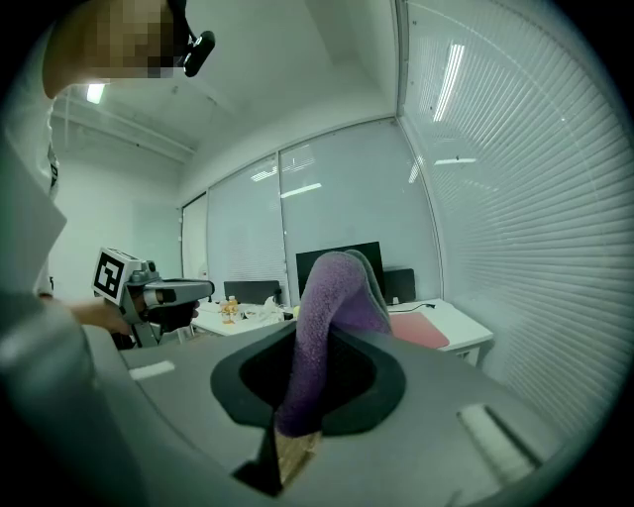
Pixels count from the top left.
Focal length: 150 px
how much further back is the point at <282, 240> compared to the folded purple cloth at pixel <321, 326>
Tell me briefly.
by 1.35 m

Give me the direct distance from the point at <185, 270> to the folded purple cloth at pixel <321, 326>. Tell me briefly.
Looks like 3.16 m.

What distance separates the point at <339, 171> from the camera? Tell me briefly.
It's roughly 1.26 m from the lens.

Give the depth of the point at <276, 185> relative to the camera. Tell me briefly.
The depth is 1.49 m.

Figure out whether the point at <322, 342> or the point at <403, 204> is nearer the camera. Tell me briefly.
Should be the point at <322, 342>.

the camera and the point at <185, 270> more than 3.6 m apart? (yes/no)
no

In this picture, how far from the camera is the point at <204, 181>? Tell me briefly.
I'd estimate 1.98 m.

